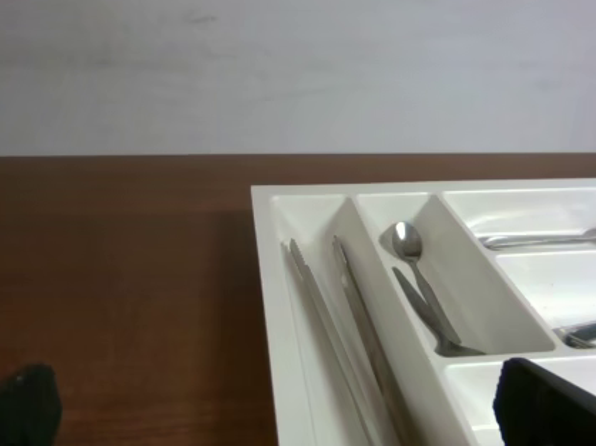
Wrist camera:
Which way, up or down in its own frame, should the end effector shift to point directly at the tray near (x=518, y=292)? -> down
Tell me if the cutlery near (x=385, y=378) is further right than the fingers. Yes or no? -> Yes.
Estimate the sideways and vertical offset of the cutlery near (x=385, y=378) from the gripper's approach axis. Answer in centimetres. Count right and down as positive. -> (7.0, 15.8)
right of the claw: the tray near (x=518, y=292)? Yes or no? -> Yes.
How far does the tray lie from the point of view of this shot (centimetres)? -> 32.2
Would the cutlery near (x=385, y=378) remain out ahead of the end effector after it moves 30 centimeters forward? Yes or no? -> No.
